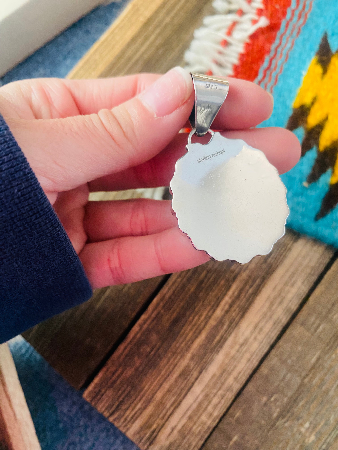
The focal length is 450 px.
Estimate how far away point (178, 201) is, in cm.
14.4
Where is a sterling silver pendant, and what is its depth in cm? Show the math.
Position in the image: (227, 188)
Endpoints: (193, 74), (247, 261)
Size in pixels = √((247 - 193)² + (261 - 74)²) = 195 px
Actual size ≈ 6.3 cm
Distance = focal length · actual size / size in pixels = 450 · 6.3 / 195 = 14.5 cm
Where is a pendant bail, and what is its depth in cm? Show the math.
Position in the image: (207, 101)
Endpoints: (199, 135), (212, 76)
Size in pixels = √((212 - 199)² + (135 - 76)²) = 60 px
Actual size ≈ 1.9 cm
Distance = focal length · actual size / size in pixels = 450 · 1.9 / 60 = 14.2 cm
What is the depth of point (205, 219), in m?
0.143
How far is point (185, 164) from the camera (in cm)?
14.6
